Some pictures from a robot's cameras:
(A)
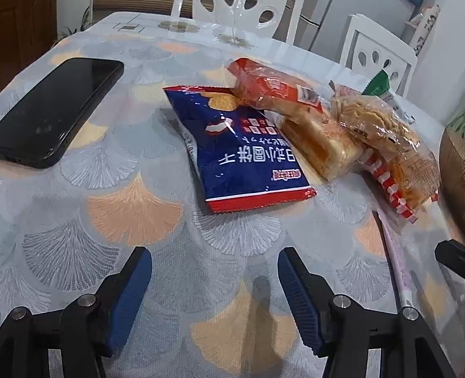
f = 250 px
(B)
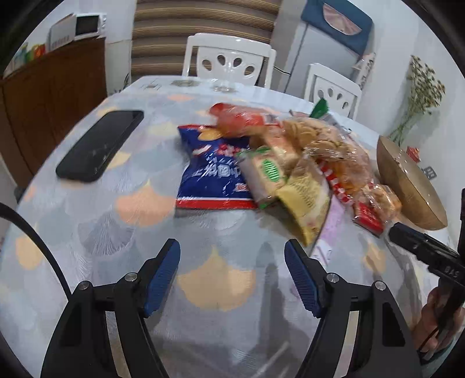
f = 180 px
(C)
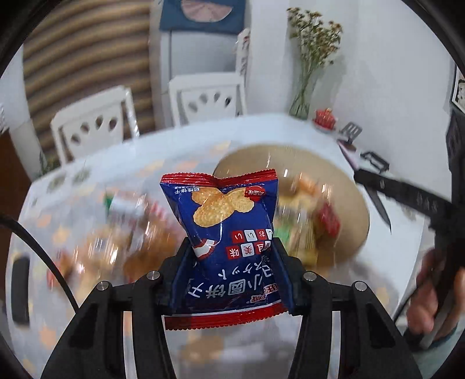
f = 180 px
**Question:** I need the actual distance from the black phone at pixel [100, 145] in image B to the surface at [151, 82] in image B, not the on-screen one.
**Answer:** 355 mm

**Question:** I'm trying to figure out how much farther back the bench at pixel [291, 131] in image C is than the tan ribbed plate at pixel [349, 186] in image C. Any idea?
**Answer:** 333 mm

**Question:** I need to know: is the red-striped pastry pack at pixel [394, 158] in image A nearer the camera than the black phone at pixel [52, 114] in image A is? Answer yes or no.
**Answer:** No

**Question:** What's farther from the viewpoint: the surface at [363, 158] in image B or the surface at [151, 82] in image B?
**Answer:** The surface at [151, 82] in image B

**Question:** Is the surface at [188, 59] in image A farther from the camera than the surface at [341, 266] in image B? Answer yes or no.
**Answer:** Yes

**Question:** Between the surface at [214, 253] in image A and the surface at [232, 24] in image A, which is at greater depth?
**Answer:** The surface at [232, 24] in image A

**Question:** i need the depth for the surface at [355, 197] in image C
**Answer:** 271 mm

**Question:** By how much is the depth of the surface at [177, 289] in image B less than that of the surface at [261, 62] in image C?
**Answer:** 568 mm

